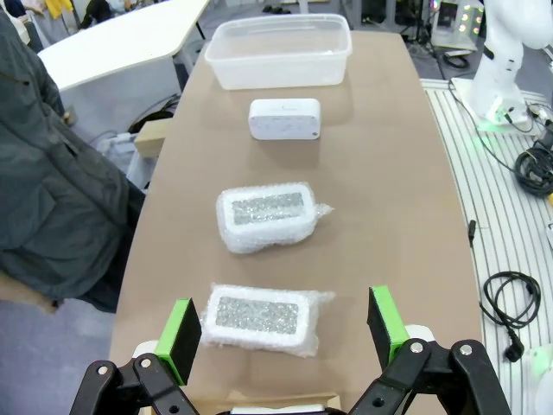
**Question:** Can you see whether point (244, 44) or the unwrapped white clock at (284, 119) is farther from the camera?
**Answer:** point (244, 44)

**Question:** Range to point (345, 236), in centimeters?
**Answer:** about 50.0 centimeters

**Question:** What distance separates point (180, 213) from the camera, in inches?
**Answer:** about 22.0 inches

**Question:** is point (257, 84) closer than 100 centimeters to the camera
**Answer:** yes

